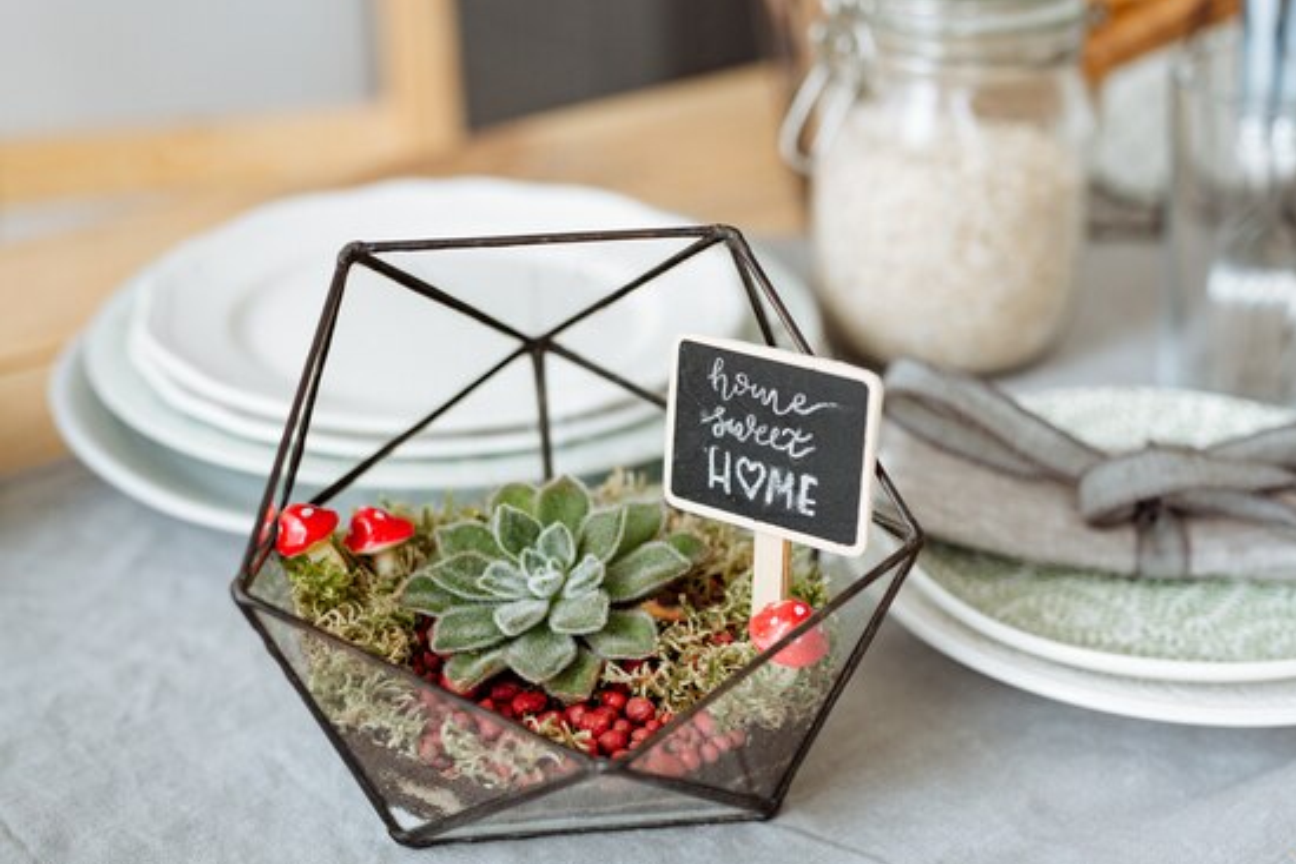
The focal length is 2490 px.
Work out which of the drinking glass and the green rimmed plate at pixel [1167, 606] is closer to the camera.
the green rimmed plate

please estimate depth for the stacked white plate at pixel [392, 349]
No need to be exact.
817 mm

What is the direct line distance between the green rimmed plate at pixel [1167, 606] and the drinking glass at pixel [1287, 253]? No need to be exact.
212 mm

